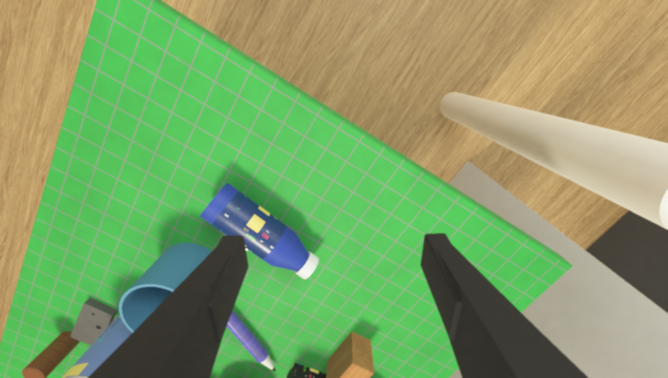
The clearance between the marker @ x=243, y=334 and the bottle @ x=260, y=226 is 10.5 centimetres.
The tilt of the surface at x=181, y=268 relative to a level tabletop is 90 deg.
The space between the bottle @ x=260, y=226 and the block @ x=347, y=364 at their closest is 12.7 centimetres.
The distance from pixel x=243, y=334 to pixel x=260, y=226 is 18.8 centimetres.
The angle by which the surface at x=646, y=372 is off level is 90 deg.
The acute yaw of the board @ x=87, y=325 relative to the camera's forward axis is 29 deg.
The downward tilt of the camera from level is 68 deg.
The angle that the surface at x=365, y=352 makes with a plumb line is 0 deg.
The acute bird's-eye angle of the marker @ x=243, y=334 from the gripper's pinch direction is 61 deg.
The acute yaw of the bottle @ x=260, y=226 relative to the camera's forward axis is 53 deg.
